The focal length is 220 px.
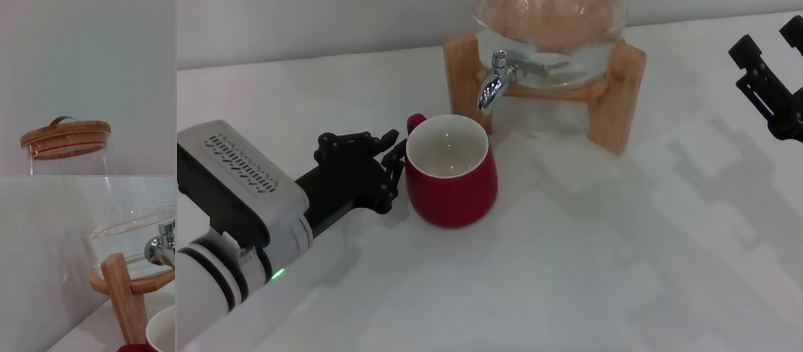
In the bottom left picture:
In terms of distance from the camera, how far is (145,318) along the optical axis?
0.275 meters

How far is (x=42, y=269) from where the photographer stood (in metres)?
0.364

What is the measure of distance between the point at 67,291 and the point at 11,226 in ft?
0.492

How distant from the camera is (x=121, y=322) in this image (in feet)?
0.807

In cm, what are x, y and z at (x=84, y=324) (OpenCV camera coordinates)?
(-0.5, 10.7, 40.0)

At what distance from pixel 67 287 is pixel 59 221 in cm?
11.9

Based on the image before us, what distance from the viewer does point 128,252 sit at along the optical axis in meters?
0.262

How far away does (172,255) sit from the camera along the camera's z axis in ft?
0.703

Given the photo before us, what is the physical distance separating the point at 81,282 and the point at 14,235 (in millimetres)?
158

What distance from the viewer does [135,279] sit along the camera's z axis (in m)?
0.262

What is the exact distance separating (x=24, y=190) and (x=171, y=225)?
0.749 feet

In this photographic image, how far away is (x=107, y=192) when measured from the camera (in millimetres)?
286

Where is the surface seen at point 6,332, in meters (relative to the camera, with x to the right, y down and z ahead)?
(-0.118, 0.098, 0.321)

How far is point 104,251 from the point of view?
0.895ft

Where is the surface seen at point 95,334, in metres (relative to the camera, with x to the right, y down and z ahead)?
(0.013, 0.114, 0.360)

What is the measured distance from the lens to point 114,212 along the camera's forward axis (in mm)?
296

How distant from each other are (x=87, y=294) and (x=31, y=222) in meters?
0.176

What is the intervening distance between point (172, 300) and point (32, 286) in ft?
0.783

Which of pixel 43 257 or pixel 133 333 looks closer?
pixel 133 333

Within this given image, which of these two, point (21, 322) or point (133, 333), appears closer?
point (133, 333)
